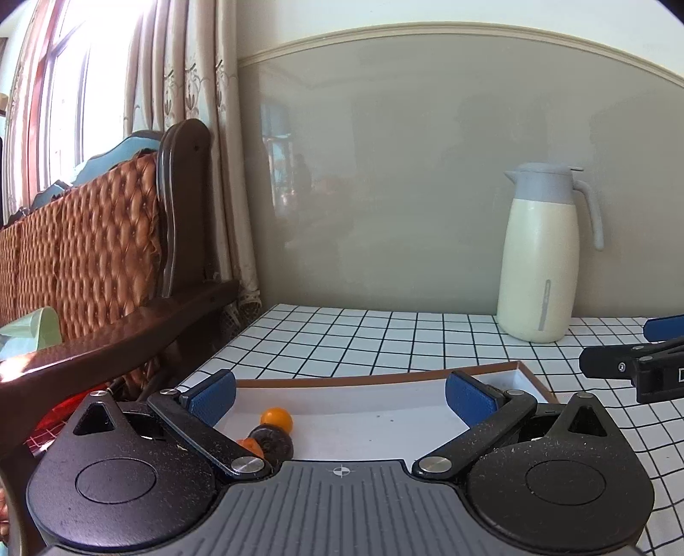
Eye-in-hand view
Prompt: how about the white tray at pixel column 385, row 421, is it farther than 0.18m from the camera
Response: Yes.

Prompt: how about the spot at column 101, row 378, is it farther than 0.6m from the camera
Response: No.

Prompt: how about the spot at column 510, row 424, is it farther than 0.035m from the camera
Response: Yes.

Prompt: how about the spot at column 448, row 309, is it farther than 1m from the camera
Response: No.

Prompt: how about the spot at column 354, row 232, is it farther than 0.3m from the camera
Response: Yes.

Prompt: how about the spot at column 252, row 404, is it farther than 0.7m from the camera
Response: No.

